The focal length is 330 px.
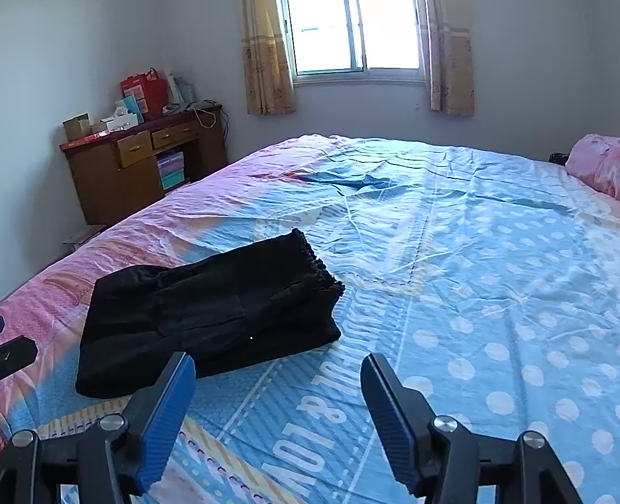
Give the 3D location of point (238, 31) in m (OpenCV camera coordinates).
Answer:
(-0.495, -1.724, 2.072)

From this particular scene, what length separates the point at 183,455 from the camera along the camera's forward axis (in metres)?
0.229

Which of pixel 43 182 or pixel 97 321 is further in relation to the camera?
pixel 43 182

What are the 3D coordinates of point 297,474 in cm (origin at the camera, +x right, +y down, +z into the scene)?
(-0.6, 17.6, 21.7)

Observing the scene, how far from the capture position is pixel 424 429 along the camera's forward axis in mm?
77

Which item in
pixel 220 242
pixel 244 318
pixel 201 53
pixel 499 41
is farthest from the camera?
pixel 201 53

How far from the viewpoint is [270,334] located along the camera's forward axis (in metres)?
0.335

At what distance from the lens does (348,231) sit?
585mm

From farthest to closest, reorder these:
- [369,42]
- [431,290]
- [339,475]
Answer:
1. [369,42]
2. [431,290]
3. [339,475]

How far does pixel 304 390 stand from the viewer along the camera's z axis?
0.957ft

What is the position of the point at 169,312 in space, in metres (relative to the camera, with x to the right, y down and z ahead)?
(-0.167, 0.071, 0.360)

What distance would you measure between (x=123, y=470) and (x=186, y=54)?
9.804ft

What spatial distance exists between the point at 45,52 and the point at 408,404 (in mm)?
2565

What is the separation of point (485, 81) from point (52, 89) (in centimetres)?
284.9

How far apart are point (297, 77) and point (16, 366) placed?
246.7 centimetres

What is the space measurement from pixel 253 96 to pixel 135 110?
2.862 feet

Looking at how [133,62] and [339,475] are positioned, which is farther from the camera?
[133,62]

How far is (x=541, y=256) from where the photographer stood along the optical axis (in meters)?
0.467

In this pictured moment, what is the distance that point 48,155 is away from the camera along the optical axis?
1.554m

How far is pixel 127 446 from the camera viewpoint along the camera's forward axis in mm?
65

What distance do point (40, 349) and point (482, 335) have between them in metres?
0.586

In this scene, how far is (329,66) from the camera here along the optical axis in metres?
2.132

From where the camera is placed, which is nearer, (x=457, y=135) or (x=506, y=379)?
(x=506, y=379)
